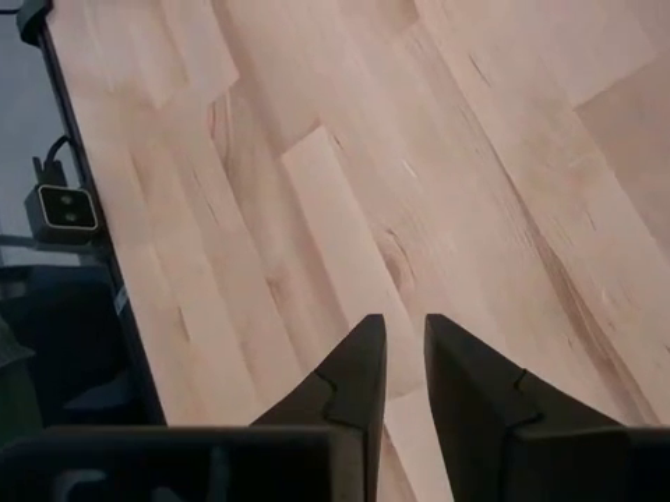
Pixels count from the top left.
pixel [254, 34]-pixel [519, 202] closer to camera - Pixel [519, 202]
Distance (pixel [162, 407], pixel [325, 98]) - 0.288 metres
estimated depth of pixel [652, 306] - 0.216 metres
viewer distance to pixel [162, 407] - 0.394 metres
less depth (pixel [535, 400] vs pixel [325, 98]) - Pixel [535, 400]
